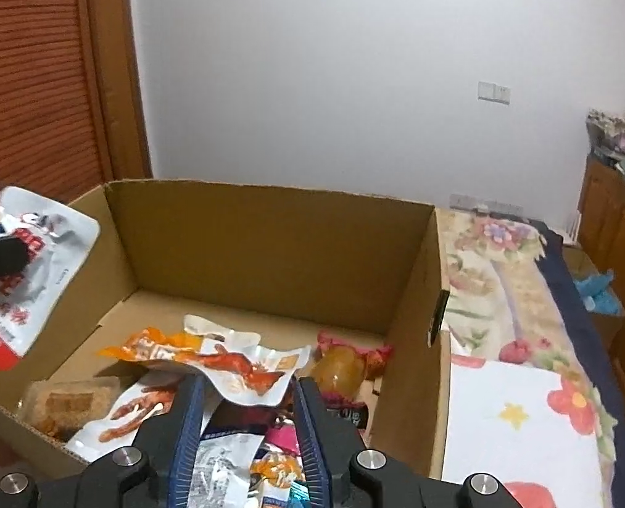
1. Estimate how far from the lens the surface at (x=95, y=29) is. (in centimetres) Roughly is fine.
From where the picture was taken, the surface at (x=95, y=29) is about 94 cm away.
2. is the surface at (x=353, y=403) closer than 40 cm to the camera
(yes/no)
yes
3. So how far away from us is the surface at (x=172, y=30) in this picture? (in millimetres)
The camera is separated from the surface at (x=172, y=30) by 1787 mm.
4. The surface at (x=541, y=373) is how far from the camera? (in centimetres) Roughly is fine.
The depth of the surface at (x=541, y=373) is 28 cm.
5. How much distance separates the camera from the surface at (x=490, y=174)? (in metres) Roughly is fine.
Relative to the camera, the surface at (x=490, y=174) sits at a depth of 1.83 m.
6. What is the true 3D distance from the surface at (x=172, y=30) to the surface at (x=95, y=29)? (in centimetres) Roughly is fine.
The straight-line distance between the surface at (x=172, y=30) and the surface at (x=95, y=29) is 100 cm.
